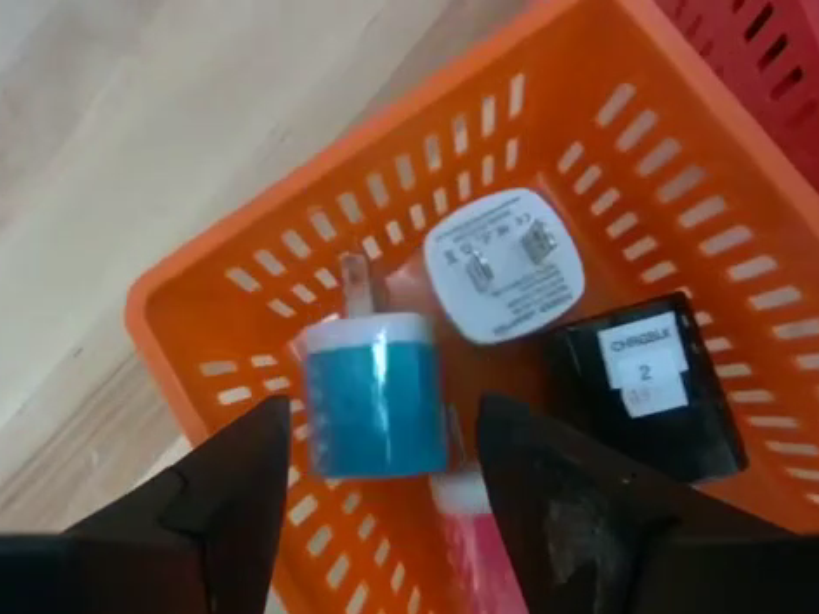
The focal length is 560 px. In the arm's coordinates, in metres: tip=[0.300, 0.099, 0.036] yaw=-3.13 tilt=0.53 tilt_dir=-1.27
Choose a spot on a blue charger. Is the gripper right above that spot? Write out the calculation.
Blue charger: at (375, 401)
Spot straight below the gripper: (396, 414)
Error right in the picture ≈ -0.005 m
Error up in the picture ≈ 0.003 m
Picture right, in the arm's axes = (cos(yaw), sin(yaw)) = (cos(-3.13), sin(-3.13)) = (-1.000, -0.012)
Picture up, in the arm's axes = (-sin(yaw), cos(yaw)) = (0.012, -1.000)
Move = error right · picture right + error up · picture up = -0.005 · (-1.000, -0.012) + 0.003 · (0.012, -1.000) = (0.005, -0.003) m
New position = tip + move = (0.300, 0.099) + (0.005, -0.003) = (0.305, 0.096) m
Distance to move = √(0.005² + (-0.003)²) = 0.006 m
Lined up (within 0.02 m)? 0.006 < 0.02, so yes
